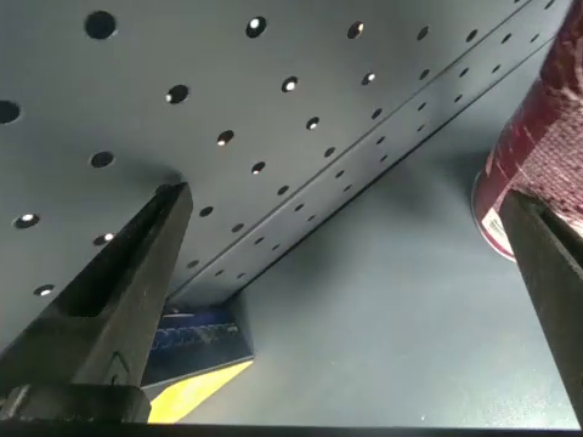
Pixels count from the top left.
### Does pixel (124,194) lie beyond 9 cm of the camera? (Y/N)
Y.

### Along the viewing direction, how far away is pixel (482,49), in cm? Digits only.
17.9

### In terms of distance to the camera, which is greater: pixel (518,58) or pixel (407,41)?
pixel (518,58)

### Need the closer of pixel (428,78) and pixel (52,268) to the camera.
pixel (52,268)

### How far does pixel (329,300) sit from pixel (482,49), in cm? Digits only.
14.9

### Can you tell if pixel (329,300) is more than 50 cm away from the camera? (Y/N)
N.

